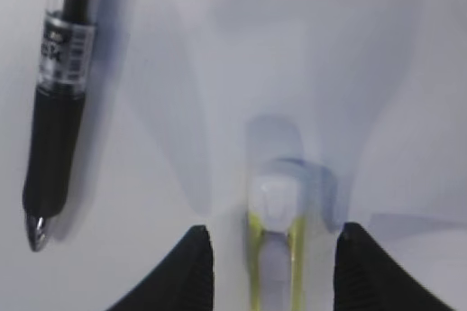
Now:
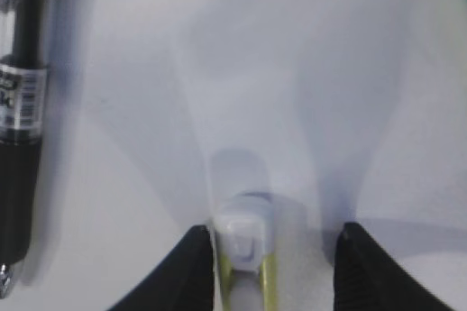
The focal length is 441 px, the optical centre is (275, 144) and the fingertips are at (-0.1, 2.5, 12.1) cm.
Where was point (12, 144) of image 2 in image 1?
[57, 98]
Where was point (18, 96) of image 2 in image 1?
[67, 51]
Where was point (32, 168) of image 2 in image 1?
[75, 123]
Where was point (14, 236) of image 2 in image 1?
[52, 190]
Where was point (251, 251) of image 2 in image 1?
[282, 213]
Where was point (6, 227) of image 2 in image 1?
[46, 180]
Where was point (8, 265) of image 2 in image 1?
[45, 219]
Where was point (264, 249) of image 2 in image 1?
[294, 211]
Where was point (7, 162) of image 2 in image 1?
[51, 116]
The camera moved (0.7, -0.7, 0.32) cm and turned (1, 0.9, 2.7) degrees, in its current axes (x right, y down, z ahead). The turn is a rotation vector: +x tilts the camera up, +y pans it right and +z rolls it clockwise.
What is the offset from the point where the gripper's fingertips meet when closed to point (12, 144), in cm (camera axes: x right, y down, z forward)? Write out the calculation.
In image 1: (57, 98)
Lens distortion: small
With the camera's turn undone = (57, 98) rotated by (-1, -0.9, -2.7) degrees = (47, 116)
Parallax in x = 47 - 12 = 35 px
Pixels from centre = 47 - 275 = -228 px
Depth = (focal length * move right - pixels from centre * move ahead) / parallax = (441 * 0.7 - (-228) * 0.32) / 35 = (308.7 - (-72.96)) / 35 = 381.66 / 35 = 10.9 cm
Right of the camera = (x - centre x) * depth / focal length = (12 - 275) * 10.9 / 441 = -6.5 cm
Down from the camera = (y - centre y) * depth / focal length = (144 - 144) * 10.9 / 441 = 0.0 cm
Offset = (right, down, depth) - fingertips = (-6.5, 0.0, 10.9) - (-0.1, 2.5, 12.1) = (-6.4, -2.5, -1.2) cm
Would closing now pinch that exact spot? no
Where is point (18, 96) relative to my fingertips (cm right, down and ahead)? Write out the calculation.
In image 1: (67, 51)
Lens distortion: small
With the camera's turn undone = (67, 51) rotated by (-1, -0.9, -2.7) degrees = (55, 68)
Parallax in x = 55 - 18 = 37 px
Pixels from centre = 55 - 275 = -220 px
Depth = (focal length * move right - pixels from centre * move ahead) / parallax = (441 * 0.7 - (-220) * 0.32) / 37 = (308.7 - (-70.4)) / 37 = 379.1 / 37 = 10.2 cm
Right of the camera = (x - centre x) * depth / focal length = (18 - 275) * 10.2 / 441 = -5.9 cm
Down from the camera = (y - centre y) * depth / focal length = (96 - 144) * 10.2 / 441 = -1.1 cm
Offset = (right, down, depth) - fingertips = (-5.9, -1.1, 10.2) - (-0.1, 2.5, 12.1) = (-5.8, -3.6, -1.9) cm
Would closing now pinch that exact spot? no
